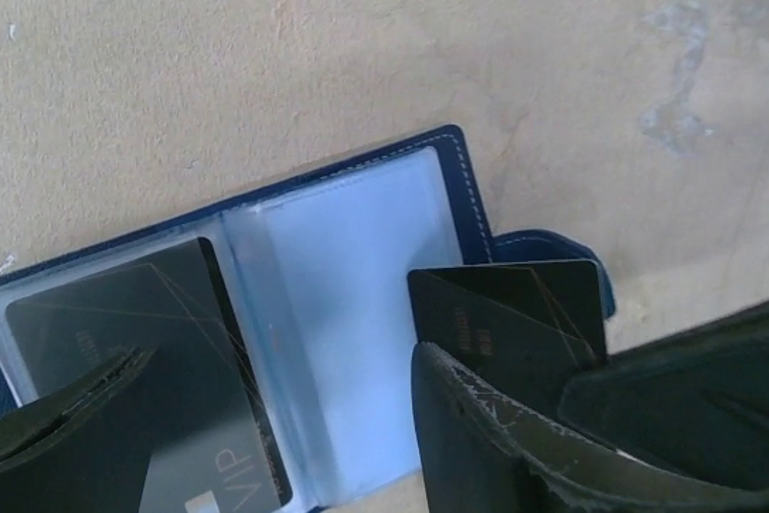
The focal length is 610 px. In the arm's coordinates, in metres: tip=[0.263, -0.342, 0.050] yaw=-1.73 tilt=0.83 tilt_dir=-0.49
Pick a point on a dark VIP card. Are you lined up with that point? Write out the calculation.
Dark VIP card: pixel (155, 302)
Where the gripper would land if it went straight down: (259, 339)
Error right in the image ≈ -0.028 m
Error up in the image ≈ 0.012 m
Image right, in the arm's axes = (cos(yaw), sin(yaw)) = (cos(-1.73), sin(-1.73)) = (-0.159, -0.987)
Image up, in the arm's axes = (-sin(yaw), cos(yaw)) = (0.987, -0.159)
Move = error right * image right + error up * image up = -0.028 * (-0.159, -0.987) + 0.012 * (0.987, -0.159) = (0.016, 0.026) m
Goal = tip + move = (0.263, -0.342) + (0.016, 0.026) = (0.279, -0.316) m
Distance to move = sqrt(0.016^2 + 0.026^2) = 0.031 m
Lined up (within 0.02 m)? 0.031 >= 0.02, so no
